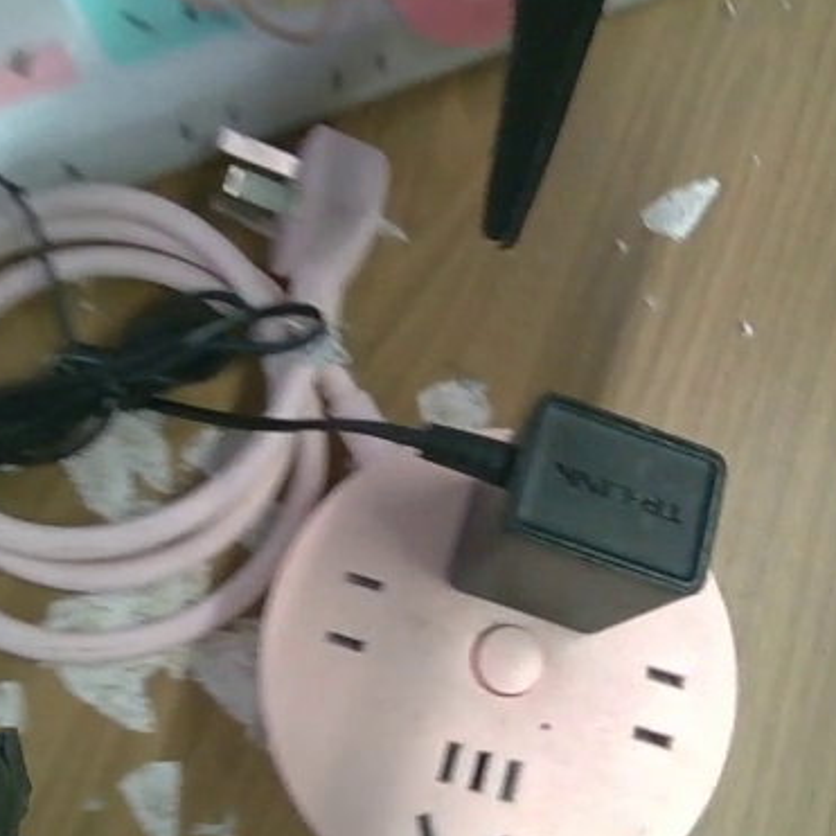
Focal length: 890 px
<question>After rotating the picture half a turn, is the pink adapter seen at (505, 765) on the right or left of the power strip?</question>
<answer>left</answer>
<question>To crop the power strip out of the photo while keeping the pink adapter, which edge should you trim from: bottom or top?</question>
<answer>top</answer>
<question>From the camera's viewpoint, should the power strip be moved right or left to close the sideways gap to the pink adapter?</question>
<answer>right</answer>
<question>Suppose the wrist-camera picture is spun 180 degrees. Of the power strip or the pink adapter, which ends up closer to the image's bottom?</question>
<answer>the power strip</answer>
